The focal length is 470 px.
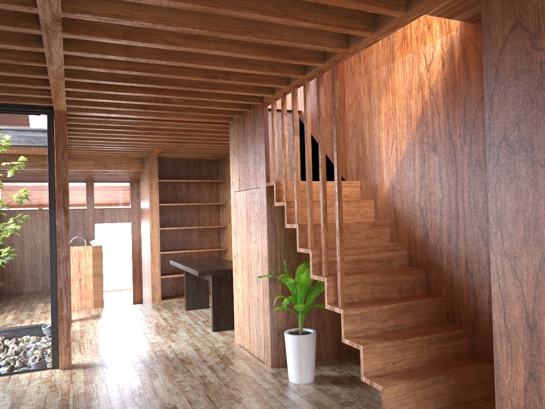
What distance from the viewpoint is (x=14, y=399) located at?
3.51m

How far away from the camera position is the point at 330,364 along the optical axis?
13.5 ft

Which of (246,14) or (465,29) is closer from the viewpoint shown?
(246,14)

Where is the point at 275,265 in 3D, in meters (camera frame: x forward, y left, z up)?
(4.09, 0.04, -0.50)

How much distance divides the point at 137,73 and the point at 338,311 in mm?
2067

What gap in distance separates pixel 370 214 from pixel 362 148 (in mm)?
601

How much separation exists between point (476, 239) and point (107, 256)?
33.3 ft

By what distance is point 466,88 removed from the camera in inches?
121

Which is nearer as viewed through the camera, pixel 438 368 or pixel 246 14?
pixel 246 14

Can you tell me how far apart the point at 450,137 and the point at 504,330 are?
1691mm

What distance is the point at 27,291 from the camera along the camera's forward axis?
885 centimetres

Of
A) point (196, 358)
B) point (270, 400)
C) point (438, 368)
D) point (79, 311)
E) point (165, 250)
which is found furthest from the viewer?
point (165, 250)

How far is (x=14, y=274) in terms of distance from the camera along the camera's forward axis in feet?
28.8

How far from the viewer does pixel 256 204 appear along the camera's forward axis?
169 inches

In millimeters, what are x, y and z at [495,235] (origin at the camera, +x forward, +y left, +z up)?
(1873, -855, -113)

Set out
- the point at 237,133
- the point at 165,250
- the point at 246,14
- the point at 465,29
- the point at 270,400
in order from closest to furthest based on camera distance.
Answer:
the point at 246,14 < the point at 465,29 < the point at 270,400 < the point at 237,133 < the point at 165,250

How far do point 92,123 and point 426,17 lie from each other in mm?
3318

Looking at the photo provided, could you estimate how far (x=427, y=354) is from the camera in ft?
9.66

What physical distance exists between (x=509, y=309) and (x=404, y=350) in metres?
1.17

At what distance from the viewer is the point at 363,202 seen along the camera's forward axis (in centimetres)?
399

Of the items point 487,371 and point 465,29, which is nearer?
point 487,371

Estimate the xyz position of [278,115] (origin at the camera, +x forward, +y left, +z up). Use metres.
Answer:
(5.22, 0.02, 1.01)

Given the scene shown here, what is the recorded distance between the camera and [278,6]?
2362 millimetres
